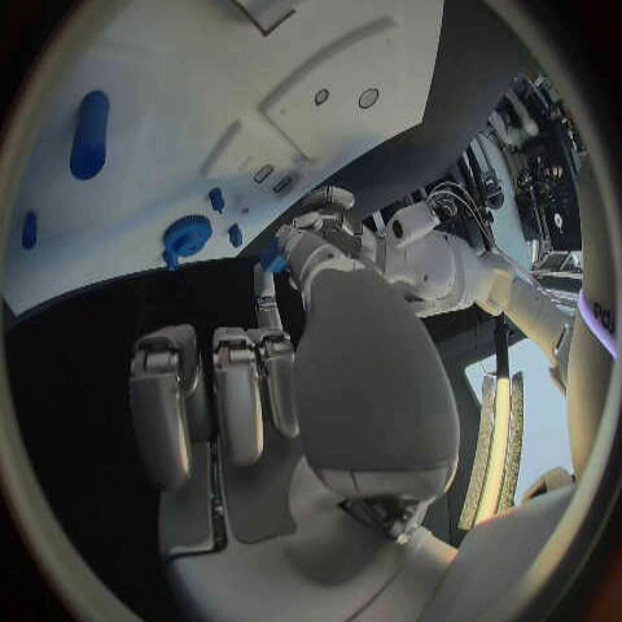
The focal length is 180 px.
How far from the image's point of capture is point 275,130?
122 mm

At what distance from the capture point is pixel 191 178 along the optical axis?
0.121 m

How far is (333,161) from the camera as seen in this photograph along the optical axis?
0.202m

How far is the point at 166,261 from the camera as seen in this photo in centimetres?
18.8

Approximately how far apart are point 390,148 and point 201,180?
10.69 inches

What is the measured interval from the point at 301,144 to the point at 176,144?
0.376ft

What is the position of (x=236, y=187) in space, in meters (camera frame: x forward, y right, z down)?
(0.167, -0.077, -0.109)

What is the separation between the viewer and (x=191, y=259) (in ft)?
0.829

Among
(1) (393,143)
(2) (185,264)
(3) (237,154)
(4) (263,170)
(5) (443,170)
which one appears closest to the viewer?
(3) (237,154)

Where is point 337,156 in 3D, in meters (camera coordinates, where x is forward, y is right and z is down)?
(0.192, 0.041, -0.159)

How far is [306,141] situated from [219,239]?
18.1 centimetres

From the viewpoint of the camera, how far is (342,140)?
16.4cm

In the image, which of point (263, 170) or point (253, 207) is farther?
point (253, 207)

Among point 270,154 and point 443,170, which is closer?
point 270,154

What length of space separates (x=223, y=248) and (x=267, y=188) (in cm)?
14.3

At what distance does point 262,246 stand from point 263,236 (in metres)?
0.052

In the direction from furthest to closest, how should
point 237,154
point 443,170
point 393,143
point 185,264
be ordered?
point 443,170 > point 185,264 > point 393,143 > point 237,154

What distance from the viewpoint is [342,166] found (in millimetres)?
226

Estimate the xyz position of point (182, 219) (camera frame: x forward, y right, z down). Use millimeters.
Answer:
(159, -140, -81)

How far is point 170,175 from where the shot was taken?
0.103 meters

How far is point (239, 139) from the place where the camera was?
0.359ft

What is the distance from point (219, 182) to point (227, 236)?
12.1 cm
